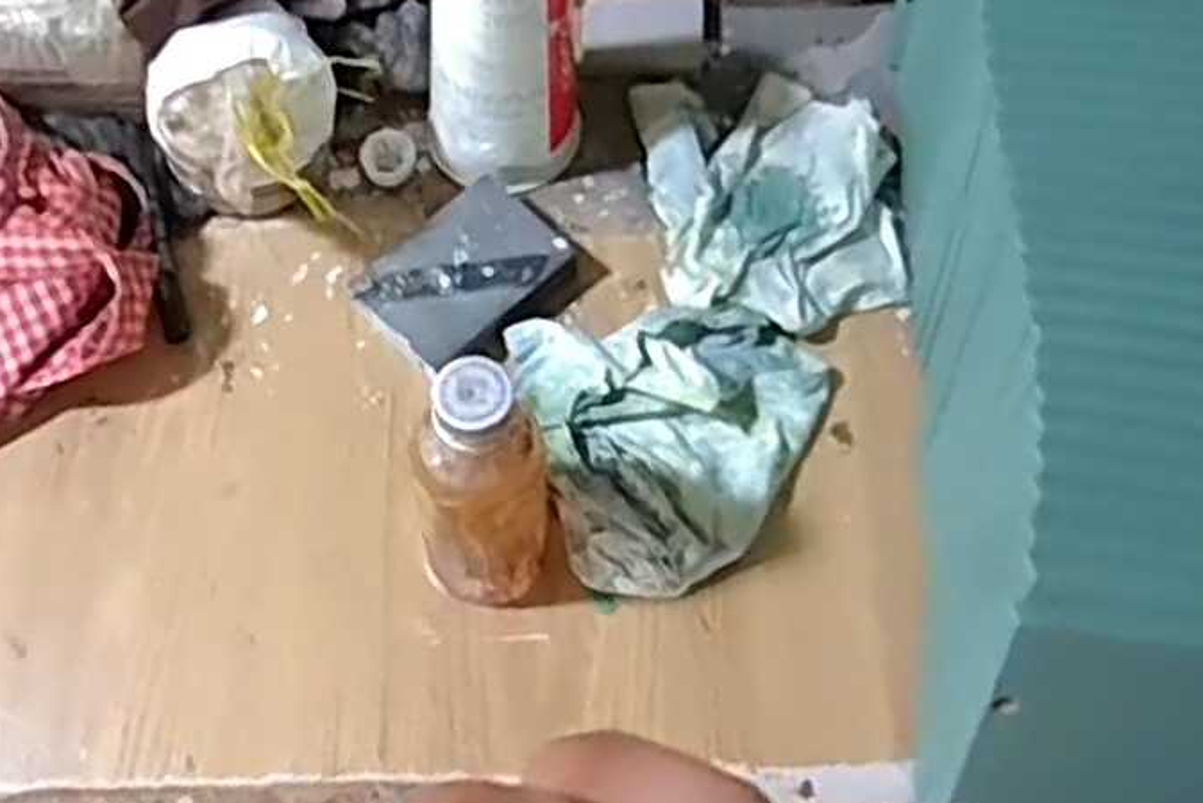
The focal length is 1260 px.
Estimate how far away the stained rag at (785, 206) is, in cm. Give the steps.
Edge pixels: (650, 206), (893, 206)
True span ≈ 12.8 cm
Span in the image = 893 - 650 = 243 px
Depth = focal length · true span / span in the image = 1260 · 12.8 / 243 = 66.4 cm
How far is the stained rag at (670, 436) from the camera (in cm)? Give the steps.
Edge pixels: (515, 382), (839, 382)
True span ≈ 15.4 cm
Span in the image = 839 - 515 = 324 px
Depth = focal length · true span / span in the image = 1260 · 15.4 / 324 = 59.9 cm
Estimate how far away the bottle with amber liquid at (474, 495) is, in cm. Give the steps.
Edge pixels: (464, 356), (497, 606)
True span ≈ 10.4 cm
Span in the image = √((497 - 464)² + (606 - 356)²) = 252 px
Depth = focal length · true span / span in the image = 1260 · 10.4 / 252 = 52.0 cm
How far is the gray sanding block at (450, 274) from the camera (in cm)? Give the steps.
Edge pixels: (390, 338), (542, 216)
True span ≈ 10.1 cm
Span in the image = √((542 - 390)² + (338 - 216)²) = 195 px
Depth = focal length · true span / span in the image = 1260 · 10.1 / 195 = 65.3 cm
